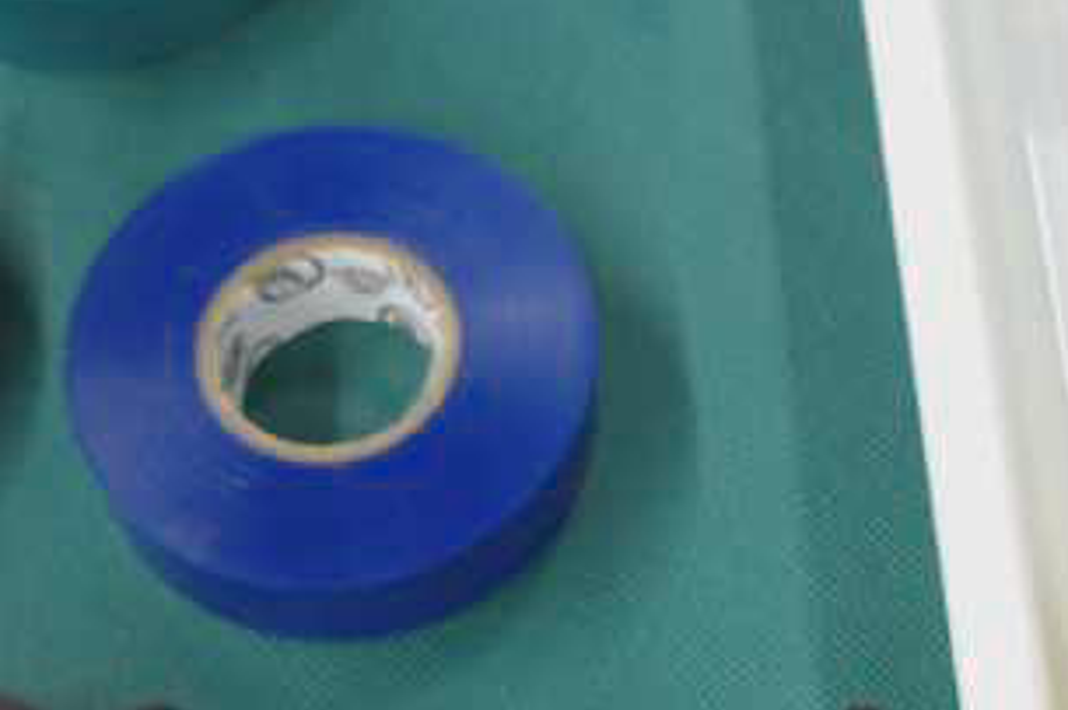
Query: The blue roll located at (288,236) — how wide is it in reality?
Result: 7.3 cm.
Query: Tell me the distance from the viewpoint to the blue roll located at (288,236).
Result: 32.4 cm.
